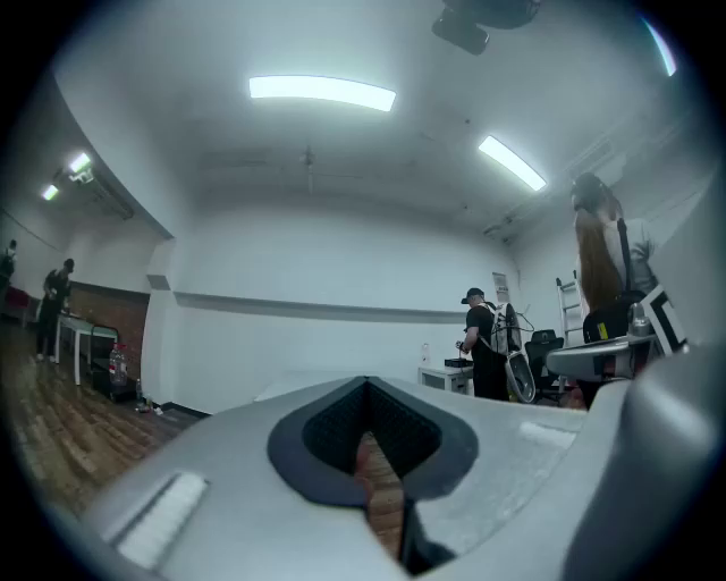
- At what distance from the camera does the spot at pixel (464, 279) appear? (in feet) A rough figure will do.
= 8
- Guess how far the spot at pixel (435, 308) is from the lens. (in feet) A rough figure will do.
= 7
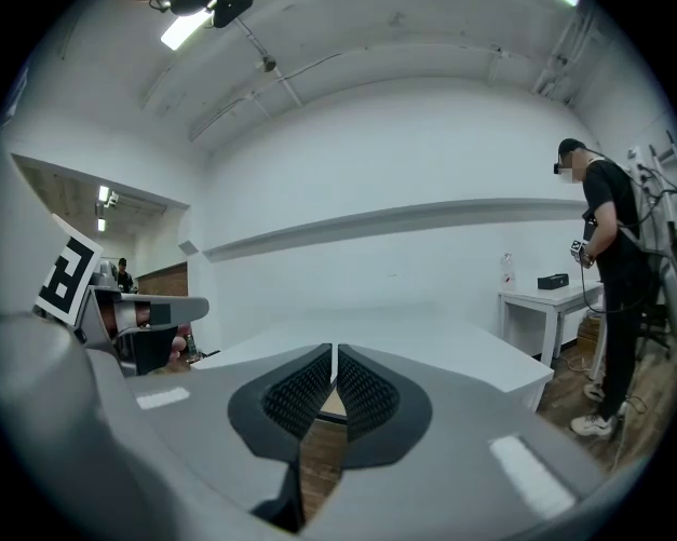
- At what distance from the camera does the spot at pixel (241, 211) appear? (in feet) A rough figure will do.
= 5
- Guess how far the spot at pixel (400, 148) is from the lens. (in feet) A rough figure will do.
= 3
